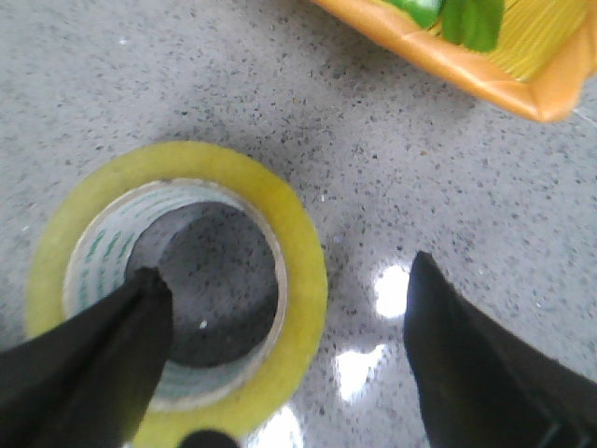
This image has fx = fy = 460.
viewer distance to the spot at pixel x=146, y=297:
97 mm
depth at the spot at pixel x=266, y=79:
230 mm
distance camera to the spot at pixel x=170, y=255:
219 mm
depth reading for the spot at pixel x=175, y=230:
221 mm
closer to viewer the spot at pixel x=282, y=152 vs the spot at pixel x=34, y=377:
the spot at pixel x=34, y=377
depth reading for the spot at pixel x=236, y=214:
221 mm
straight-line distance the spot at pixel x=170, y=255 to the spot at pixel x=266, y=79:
98 mm
